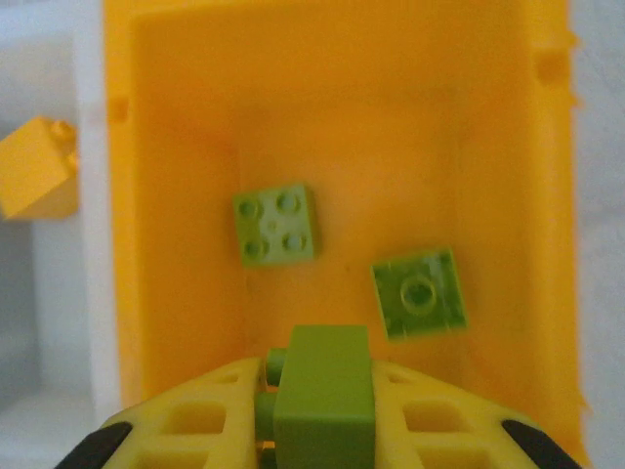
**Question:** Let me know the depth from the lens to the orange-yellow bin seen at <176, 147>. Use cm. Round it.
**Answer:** 13

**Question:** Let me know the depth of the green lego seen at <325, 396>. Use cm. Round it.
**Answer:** 7

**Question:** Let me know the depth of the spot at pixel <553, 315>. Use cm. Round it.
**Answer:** 9

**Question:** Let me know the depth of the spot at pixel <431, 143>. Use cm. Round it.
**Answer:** 16

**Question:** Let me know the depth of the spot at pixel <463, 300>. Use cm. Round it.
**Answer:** 14

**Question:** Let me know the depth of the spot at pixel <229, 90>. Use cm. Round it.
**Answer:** 15

